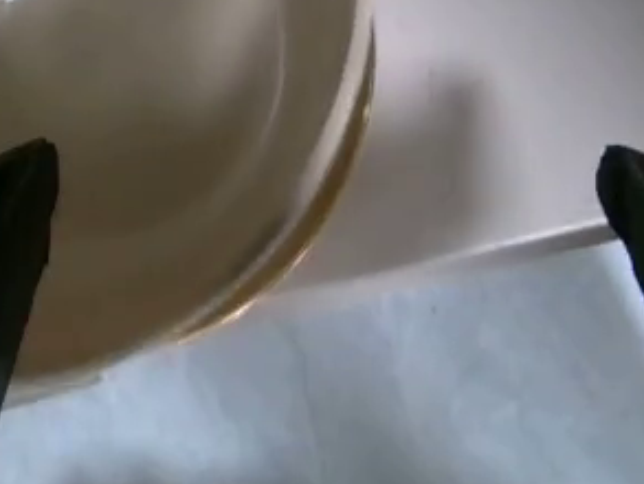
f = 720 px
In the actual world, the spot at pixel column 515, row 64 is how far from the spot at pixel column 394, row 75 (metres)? 0.034m.
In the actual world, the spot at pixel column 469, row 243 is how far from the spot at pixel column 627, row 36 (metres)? 0.071m.
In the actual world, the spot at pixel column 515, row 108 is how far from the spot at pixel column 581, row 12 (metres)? 0.032m.
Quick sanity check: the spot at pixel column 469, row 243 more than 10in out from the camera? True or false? False.
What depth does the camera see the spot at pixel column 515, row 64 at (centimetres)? 20.1cm.
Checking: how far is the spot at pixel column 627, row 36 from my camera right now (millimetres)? 196mm.
